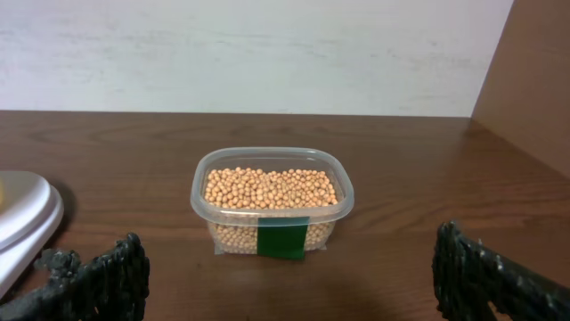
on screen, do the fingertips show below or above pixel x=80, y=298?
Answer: Above.
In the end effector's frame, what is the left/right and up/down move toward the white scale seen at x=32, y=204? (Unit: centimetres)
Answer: Left by 25.4 cm, then down by 9.1 cm.
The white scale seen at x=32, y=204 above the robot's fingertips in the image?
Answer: Yes.
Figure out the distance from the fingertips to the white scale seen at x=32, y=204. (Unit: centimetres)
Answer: Around 31.9 cm.
